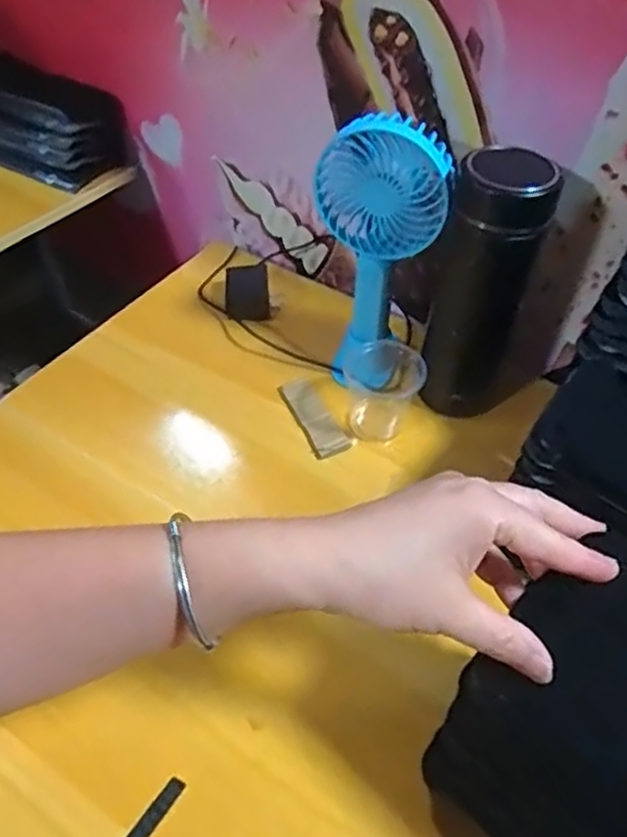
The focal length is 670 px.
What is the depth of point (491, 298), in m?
0.479
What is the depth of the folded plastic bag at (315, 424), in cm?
55.4
